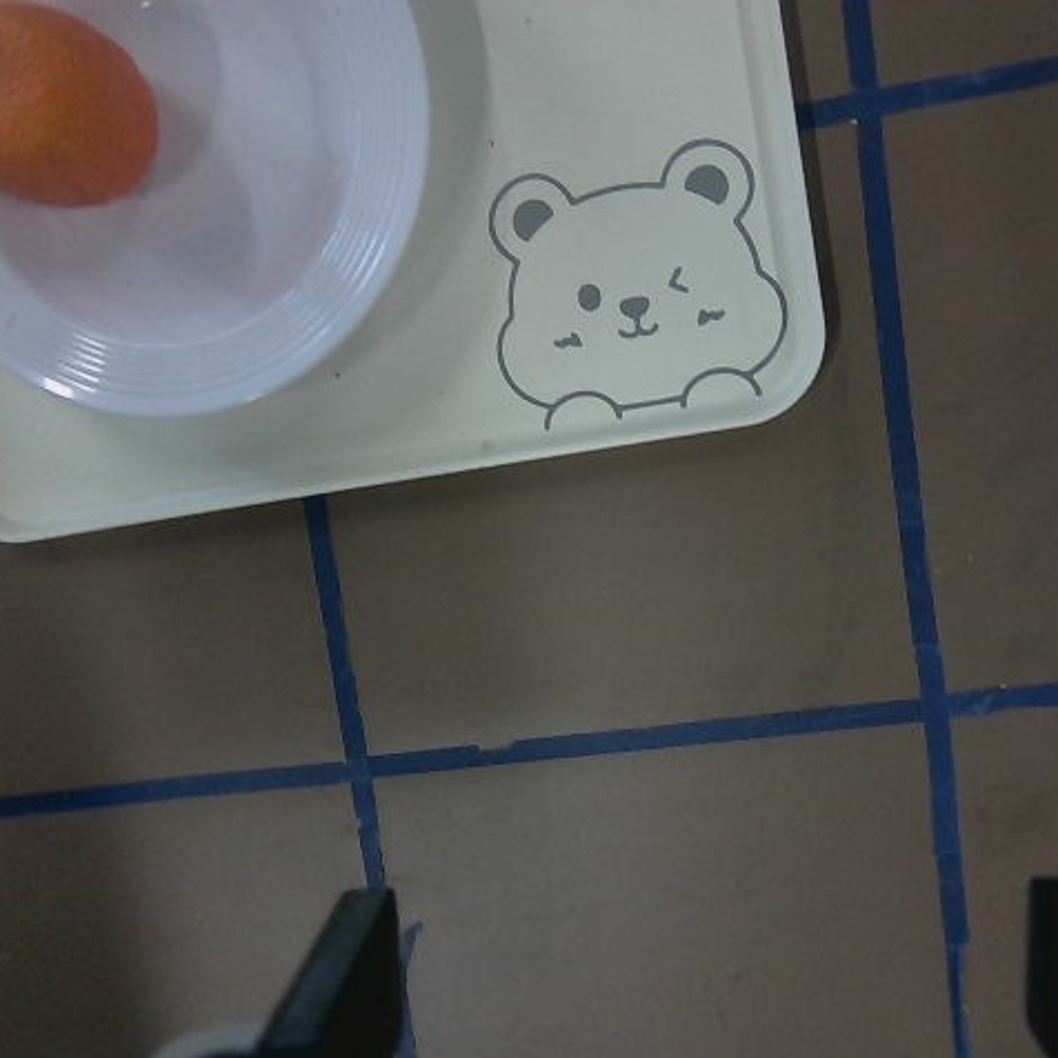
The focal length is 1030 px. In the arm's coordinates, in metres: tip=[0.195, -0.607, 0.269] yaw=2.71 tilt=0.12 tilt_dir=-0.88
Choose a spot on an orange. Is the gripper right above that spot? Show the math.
Orange: at (38, 105)
Going straight down, the gripper lands at: (730, 634)
Gap right in the image ~ -0.236 m
Gap up in the image ~ 0.201 m
Image right, in the arm's axes = (cos(yaw), sin(yaw)) = (cos(2.71), sin(2.71)) = (-0.908, 0.418)
Image up, in the arm's axes = (-sin(yaw), cos(yaw)) = (-0.418, -0.908)
Move = gap right * image right + gap up * image up = -0.236 * (-0.908, 0.418) + 0.201 * (-0.418, -0.908) = (0.130, -0.281) m
New position = tip + move = (0.195, -0.607) + (0.130, -0.281) = (0.325, -0.888) m
Length of the move = sqrt(0.130**2 + (-0.281)**2) = 0.310 m
Lined up (within 0.02 m)? 0.310 >= 0.02, so no
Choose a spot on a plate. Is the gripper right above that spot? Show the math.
Plate: at (183, 298)
Going straight down, the gripper lands at: (730, 634)
Gap right in the image ~ -0.226 m
Gap up in the image ~ 0.145 m
Image right, in the arm's axes = (cos(yaw), sin(yaw)) = (cos(2.71), sin(2.71)) = (-0.908, 0.418)
Image up, in the arm's axes = (-sin(yaw), cos(yaw)) = (-0.418, -0.908)
Move = gap right * image right + gap up * image up = -0.226 * (-0.908, 0.418) + 0.145 * (-0.418, -0.908) = (0.145, -0.226) m
New position = tip + move = (0.195, -0.607) + (0.145, -0.226) = (0.340, -0.833) m
Length of the move = sqrt(0.145**2 + (-0.226)**2) = 0.269 m
Lined up (within 0.02 m)? 0.269 >= 0.02, so no
